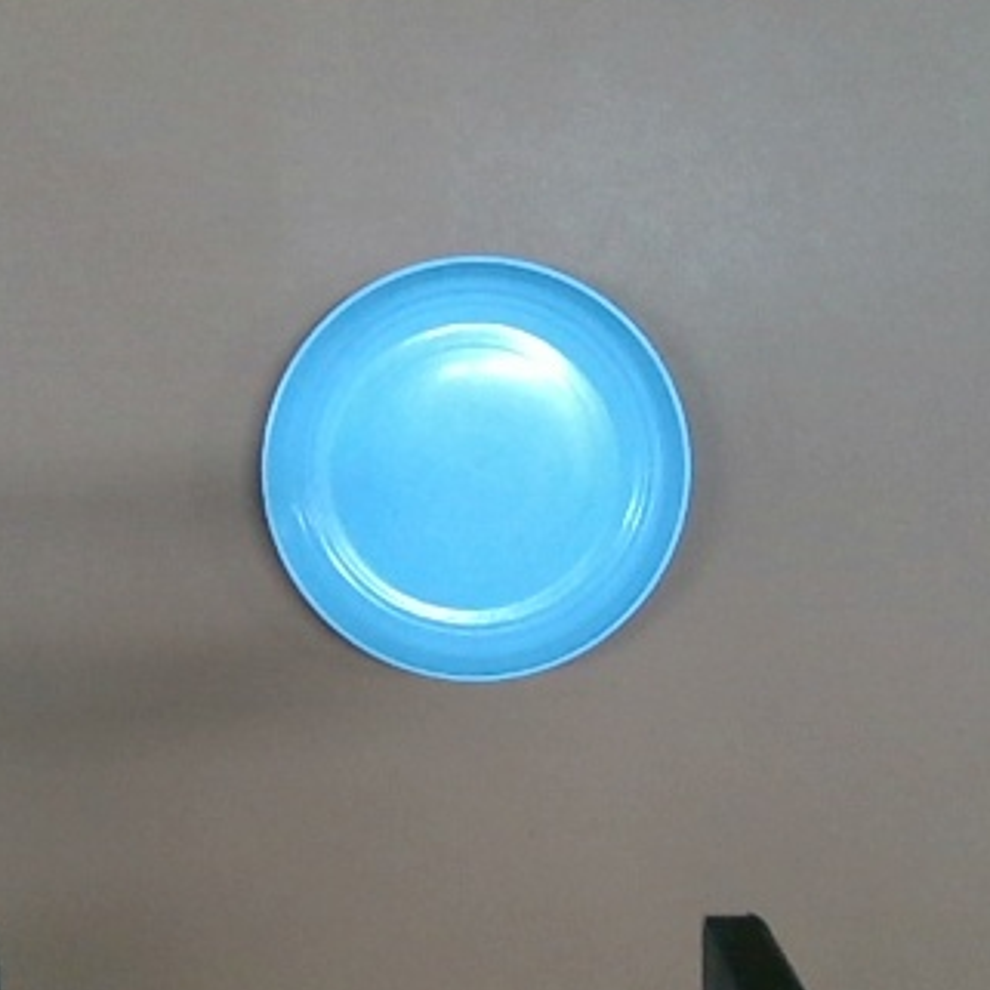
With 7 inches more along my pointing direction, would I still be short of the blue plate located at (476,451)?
Yes.
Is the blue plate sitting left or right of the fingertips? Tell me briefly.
Right, as far as I can tell.
